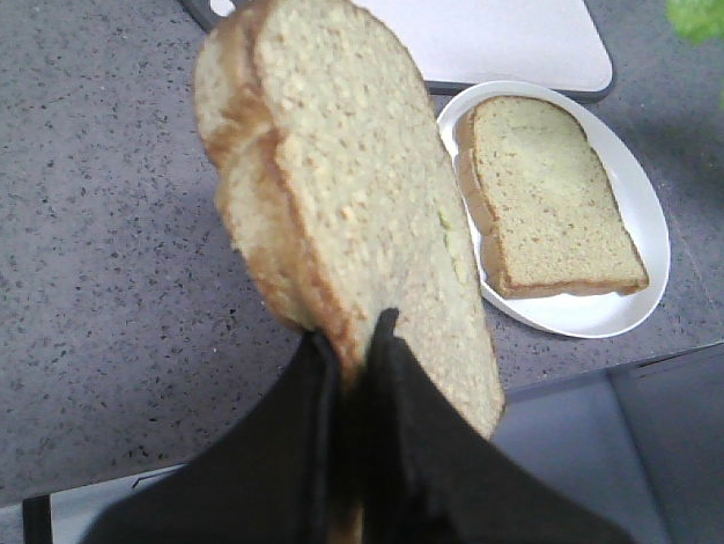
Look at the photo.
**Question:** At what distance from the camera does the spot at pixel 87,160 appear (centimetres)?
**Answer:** The picture puts the spot at pixel 87,160 at a depth of 28.0 cm.

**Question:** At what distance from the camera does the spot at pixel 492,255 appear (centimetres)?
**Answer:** The picture puts the spot at pixel 492,255 at a depth of 33.1 cm.

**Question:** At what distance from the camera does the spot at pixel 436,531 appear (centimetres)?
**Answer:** The picture puts the spot at pixel 436,531 at a depth of 6.2 cm.

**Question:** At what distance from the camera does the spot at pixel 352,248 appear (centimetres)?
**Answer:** The picture puts the spot at pixel 352,248 at a depth of 11.6 cm.

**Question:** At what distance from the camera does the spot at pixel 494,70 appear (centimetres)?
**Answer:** The picture puts the spot at pixel 494,70 at a depth of 41.2 cm.

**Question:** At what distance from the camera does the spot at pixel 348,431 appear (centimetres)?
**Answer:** The picture puts the spot at pixel 348,431 at a depth of 11.0 cm.

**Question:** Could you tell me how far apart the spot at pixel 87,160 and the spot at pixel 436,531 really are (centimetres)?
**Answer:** Measured in 3D, the distance from the spot at pixel 87,160 to the spot at pixel 436,531 is 27.4 cm.

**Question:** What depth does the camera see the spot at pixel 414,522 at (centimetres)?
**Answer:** In this image, the depth of the spot at pixel 414,522 is roughly 6.9 cm.

